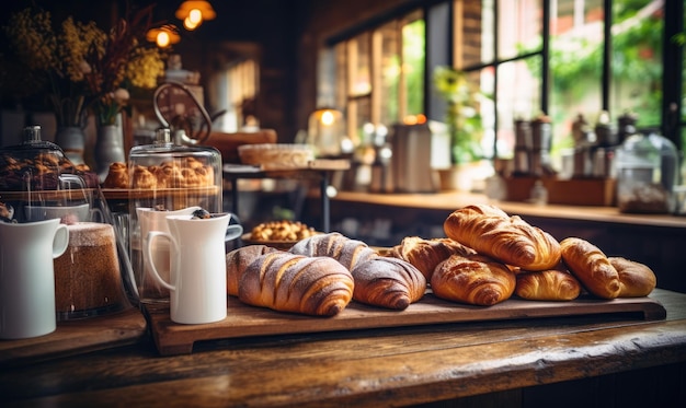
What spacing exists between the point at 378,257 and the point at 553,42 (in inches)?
157

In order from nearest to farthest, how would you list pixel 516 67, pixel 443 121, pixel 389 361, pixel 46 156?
1. pixel 389 361
2. pixel 46 156
3. pixel 516 67
4. pixel 443 121

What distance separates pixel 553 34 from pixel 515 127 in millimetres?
1076

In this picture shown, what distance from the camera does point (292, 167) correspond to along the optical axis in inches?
102

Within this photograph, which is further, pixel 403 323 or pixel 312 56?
pixel 312 56

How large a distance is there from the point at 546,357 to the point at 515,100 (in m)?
4.07

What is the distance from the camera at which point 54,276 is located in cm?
104

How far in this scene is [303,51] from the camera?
833 centimetres

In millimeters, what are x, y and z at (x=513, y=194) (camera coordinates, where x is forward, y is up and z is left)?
(3848, 64, -1104)

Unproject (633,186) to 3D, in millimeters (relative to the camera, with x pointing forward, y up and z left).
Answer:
(3008, 89, -1473)

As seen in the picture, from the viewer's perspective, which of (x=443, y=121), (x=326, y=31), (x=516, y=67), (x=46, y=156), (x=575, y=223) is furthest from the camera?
(x=326, y=31)

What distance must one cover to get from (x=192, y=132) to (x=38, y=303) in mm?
1612

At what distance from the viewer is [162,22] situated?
2268 mm

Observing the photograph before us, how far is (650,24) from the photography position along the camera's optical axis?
4711 mm

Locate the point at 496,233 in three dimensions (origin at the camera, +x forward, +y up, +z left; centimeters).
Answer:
(120, -6, -31)

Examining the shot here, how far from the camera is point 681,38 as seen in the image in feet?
10.2

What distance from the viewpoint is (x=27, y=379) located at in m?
0.87

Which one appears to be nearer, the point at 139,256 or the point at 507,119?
the point at 139,256

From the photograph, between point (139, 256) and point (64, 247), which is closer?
point (64, 247)

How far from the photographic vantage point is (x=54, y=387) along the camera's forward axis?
84 cm

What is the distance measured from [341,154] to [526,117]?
7.51 ft

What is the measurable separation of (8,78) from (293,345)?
7.14 ft

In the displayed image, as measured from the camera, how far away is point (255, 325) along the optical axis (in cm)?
103
